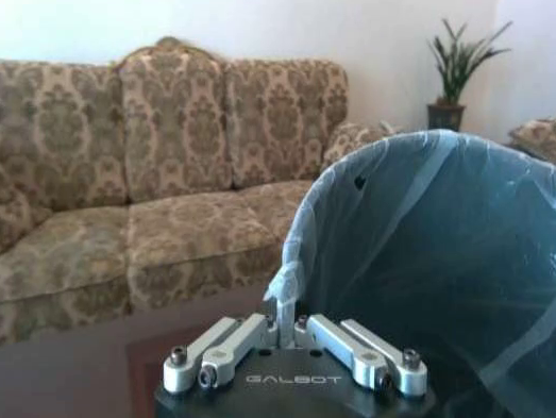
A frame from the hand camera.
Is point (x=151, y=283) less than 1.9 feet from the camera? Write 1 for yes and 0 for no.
0

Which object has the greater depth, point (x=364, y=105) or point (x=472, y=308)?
Point (x=364, y=105)

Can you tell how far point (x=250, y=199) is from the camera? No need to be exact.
6 feet

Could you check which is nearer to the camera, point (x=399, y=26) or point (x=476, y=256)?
Point (x=476, y=256)

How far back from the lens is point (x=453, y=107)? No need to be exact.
8 feet

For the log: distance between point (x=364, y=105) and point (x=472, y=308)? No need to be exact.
8 feet

